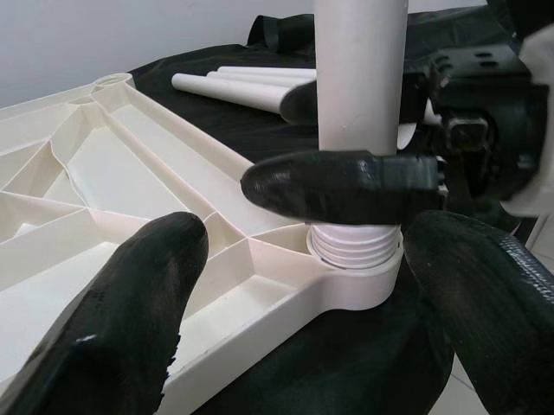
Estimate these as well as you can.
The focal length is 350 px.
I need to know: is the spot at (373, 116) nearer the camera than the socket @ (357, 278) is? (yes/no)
Yes

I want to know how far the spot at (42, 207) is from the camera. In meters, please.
0.267 meters

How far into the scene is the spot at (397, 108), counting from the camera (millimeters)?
150 millimeters

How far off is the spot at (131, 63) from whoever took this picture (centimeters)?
58.6 centimeters

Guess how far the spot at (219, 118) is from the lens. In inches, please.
16.1 inches

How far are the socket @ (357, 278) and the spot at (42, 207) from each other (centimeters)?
24.1 centimeters

